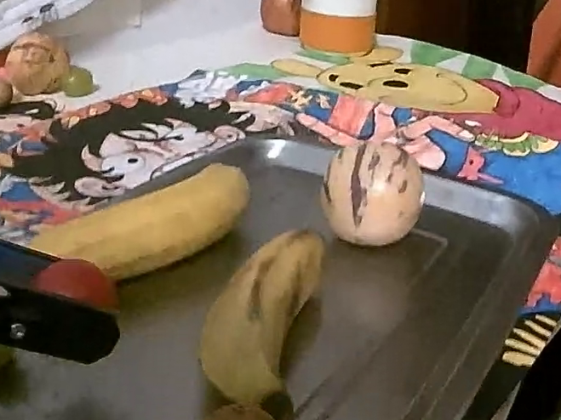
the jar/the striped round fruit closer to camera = The striped round fruit.
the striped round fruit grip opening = 48 millimeters.
